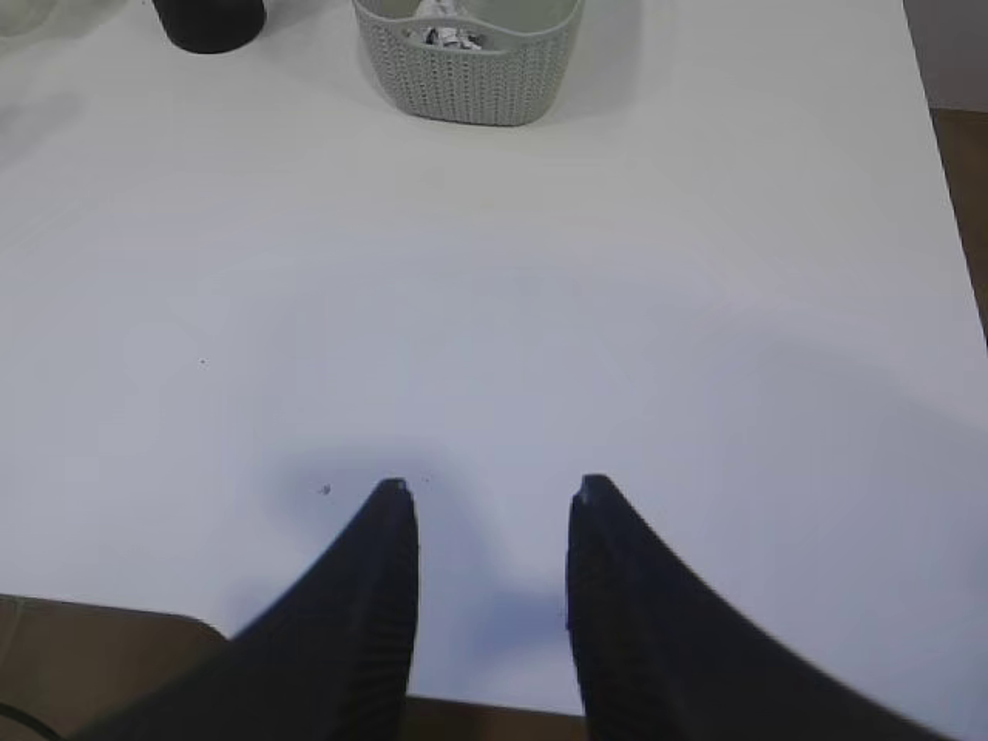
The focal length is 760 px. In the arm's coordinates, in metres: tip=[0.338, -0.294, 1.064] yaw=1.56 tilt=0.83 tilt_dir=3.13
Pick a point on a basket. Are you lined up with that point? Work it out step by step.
Basket: pixel (505, 84)
Where the gripper would land if lowered straight down: (479, 616)
Offset right in the image ~ 0.017 m
Offset up in the image ~ 0.332 m
Image right, in the arm's axes = (cos(yaw), sin(yaw)) = (cos(1.56), sin(1.56)) = (0.011, 1.000)
Image up, in the arm's axes = (-sin(yaw), cos(yaw)) = (-1.000, 0.011)
Move = offset right * image right + offset up * image up = 0.017 * (0.011, 1.000) + 0.332 * (-1.000, 0.011) = (-0.332, 0.021) m
Goal = tip + move = (0.338, -0.294) + (-0.332, 0.021) = (0.006, -0.273) m
Length of the move = sqrt((-0.332)**2 + 0.021**2) = 0.333 m
Lined up (within 0.02 m)? 0.333 >= 0.02, so no
